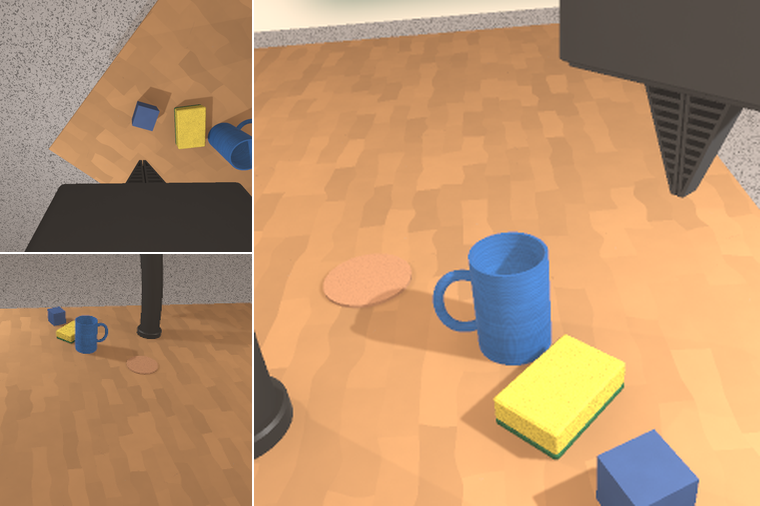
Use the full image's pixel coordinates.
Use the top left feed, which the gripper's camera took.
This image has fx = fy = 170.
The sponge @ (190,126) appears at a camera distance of 15.8 inches.
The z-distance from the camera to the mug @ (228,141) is 14.1 inches.
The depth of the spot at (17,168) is 51.1 inches.
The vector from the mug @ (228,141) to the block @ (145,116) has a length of 7.1 inches.
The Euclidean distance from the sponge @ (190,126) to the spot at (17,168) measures 53.5 inches.
